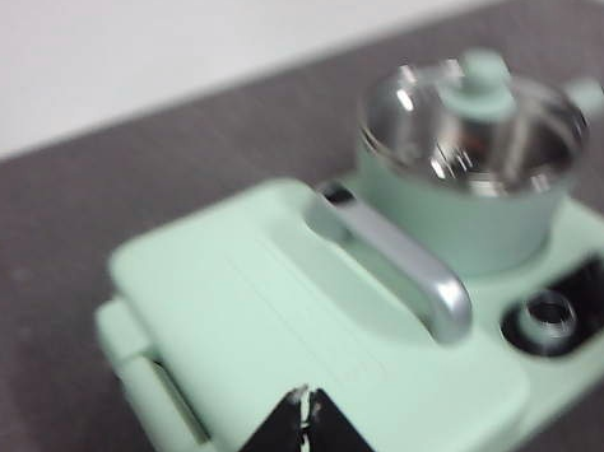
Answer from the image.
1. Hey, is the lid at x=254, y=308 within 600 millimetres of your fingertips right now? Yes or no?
Yes.
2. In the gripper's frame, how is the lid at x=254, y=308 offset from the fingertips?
Left 32 millimetres, down 79 millimetres and forward 220 millimetres.
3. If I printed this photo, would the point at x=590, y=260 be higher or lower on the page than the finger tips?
Higher.
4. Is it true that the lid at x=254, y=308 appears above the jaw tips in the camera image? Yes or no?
Yes.
